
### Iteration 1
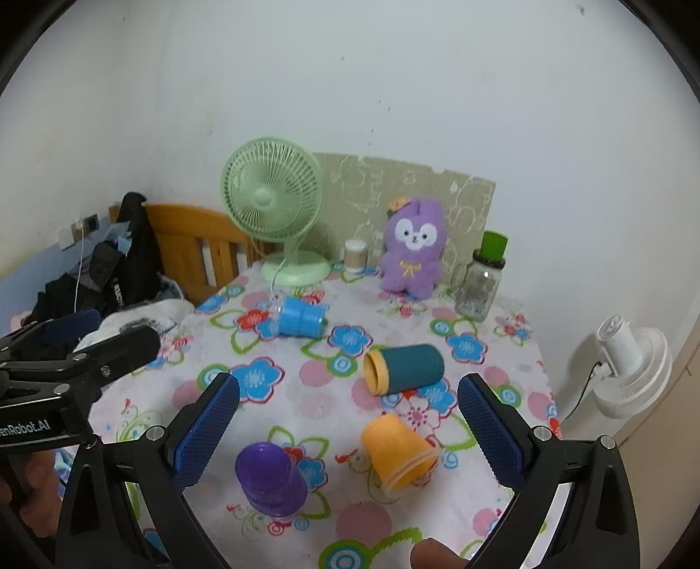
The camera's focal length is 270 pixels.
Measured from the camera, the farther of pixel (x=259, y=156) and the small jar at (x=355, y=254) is the small jar at (x=355, y=254).
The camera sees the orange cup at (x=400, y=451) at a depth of 23 centimetres.
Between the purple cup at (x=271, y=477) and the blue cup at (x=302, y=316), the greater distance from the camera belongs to the blue cup.

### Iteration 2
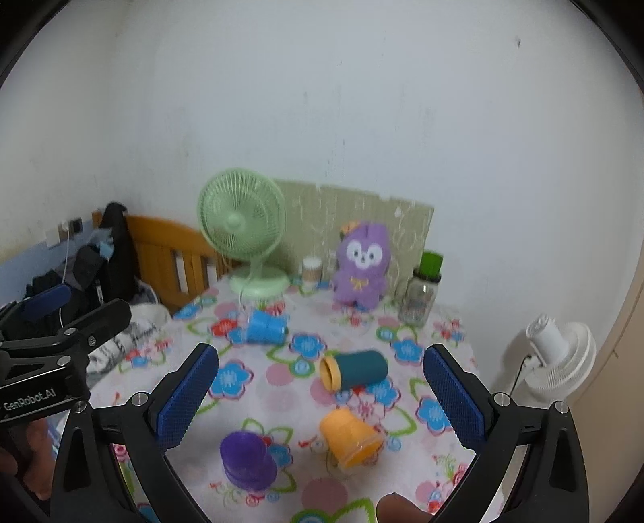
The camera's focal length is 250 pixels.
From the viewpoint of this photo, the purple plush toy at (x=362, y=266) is 61 centimetres away.
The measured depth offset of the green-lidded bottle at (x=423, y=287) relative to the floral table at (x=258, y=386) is 15 centimetres.
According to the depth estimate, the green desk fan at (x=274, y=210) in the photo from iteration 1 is 48 centimetres from the camera.
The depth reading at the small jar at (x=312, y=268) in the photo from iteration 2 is 70 centimetres.
